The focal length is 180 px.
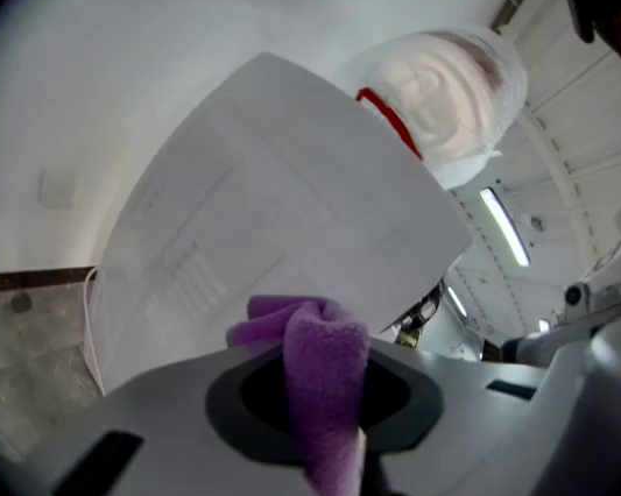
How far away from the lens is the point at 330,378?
60 mm

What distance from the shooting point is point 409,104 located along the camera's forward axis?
14.3cm

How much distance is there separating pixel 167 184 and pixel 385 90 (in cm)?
25.1

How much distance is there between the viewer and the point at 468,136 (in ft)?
0.484

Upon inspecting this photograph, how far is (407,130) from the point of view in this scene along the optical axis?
0.511 feet

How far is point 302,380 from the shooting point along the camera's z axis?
2.43 inches

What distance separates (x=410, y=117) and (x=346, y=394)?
0.244 metres

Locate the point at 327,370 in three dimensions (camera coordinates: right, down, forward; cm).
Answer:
(0.6, 4.9, 6.1)

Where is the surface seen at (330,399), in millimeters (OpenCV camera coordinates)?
(7, 63, 59)

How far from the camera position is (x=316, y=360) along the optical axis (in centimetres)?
6.2

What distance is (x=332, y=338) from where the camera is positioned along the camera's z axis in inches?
2.43

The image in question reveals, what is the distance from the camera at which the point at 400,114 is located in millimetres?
149

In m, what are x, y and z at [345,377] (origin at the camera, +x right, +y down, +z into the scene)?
(0.013, 0.052, 0.060)

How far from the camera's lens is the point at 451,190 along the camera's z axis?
241.3 cm
